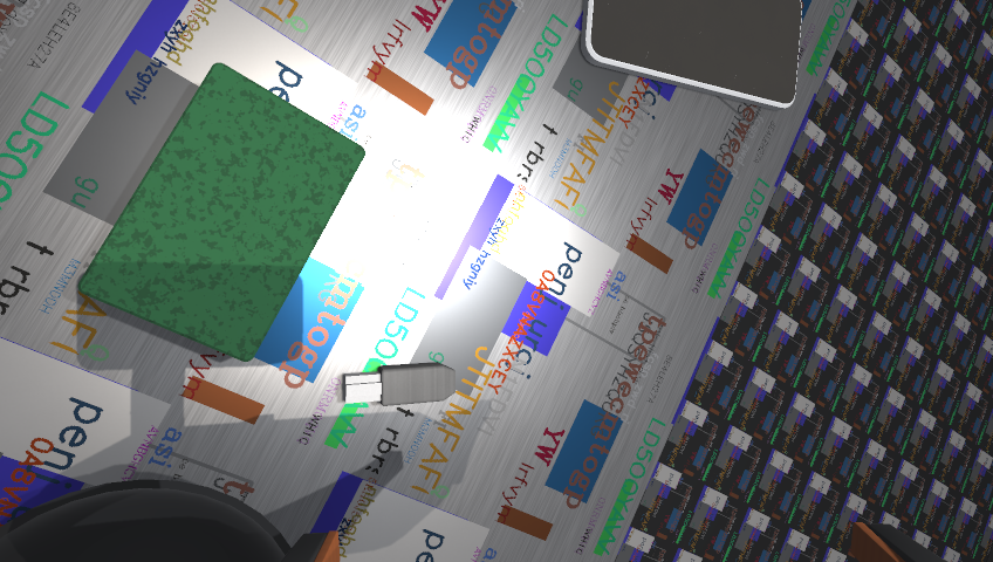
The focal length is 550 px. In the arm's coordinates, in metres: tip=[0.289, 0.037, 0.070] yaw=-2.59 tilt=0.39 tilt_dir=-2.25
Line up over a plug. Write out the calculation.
Plug: at (401, 384)
Going straight down, the gripper lands at: (406, 373)
Gap right in the picture ≈ -0.003 m
Gap up in the picture ≈ -0.004 m
Picture right, in the arm's axes = (cos(yaw), sin(yaw)) = (cos(-2.59), sin(-2.59)) = (-0.852, -0.524)
Picture up, in the arm's axes = (-sin(yaw), cos(yaw)) = (0.524, -0.852)
Move = gap right * picture right + gap up * picture up = -0.003 * (-0.852, -0.524) + (-0.004) * (0.524, -0.852) = (0.000, 0.005) m
Goal = tip + move = (0.289, 0.037) + (0.000, 0.005) = (0.289, 0.042) m
Length of the move = sqrt(0.000^2 + 0.005^2) = 0.005 m
Lined up before the move (within 0.02 m)? 0.005 < 0.02, so yes
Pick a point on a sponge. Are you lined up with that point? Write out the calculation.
Sponge: at (225, 216)
Going straight down, the gripper lands at: (406, 373)
Gap right in the picture ≈ -0.067 m
Gap up in the picture ≈ 0.066 m
Picture right, in the arm's axes = (cos(yaw), sin(yaw)) = (cos(-2.59), sin(-2.59)) = (-0.852, -0.524)
Picture up, in the arm's axes = (-sin(yaw), cos(yaw)) = (0.524, -0.852)
Move = gap right * picture right + gap up * picture up = -0.067 * (-0.852, -0.524) + 0.066 * (0.524, -0.852) = (0.092, -0.021) m
Goal = tip + move = (0.289, 0.037) + (0.092, -0.021) = (0.381, 0.016) m
Length of the move = sqrt(0.092^2 + (-0.021)^2) = 0.094 m
Lined up (within 0.02 m)? 0.094 >= 0.02, so no
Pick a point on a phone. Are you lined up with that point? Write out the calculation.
Phone: at (700, 45)
Going straight down, the gripper lands at: (406, 373)
Gap right in the picture ≈ 0.164 m
Gap up in the picture ≈ 0.162 m
Picture right, in the arm's axes = (cos(yaw), sin(yaw)) = (cos(-2.59), sin(-2.59)) = (-0.852, -0.524)
Picture up, in the arm's axes = (-sin(yaw), cos(yaw)) = (0.524, -0.852)
Move = gap right * picture right + gap up * picture up = 0.164 * (-0.852, -0.524) + 0.162 * (0.524, -0.852) = (-0.055, -0.224) m
Goal = tip + move = (0.289, 0.037) + (-0.055, -0.224) = (0.234, -0.187) m
Length of the move = sqrt((-0.055)^2 + (-0.224)^2) = 0.231 m
Lined up (within 0.02 m)? 0.231 >= 0.02, so no
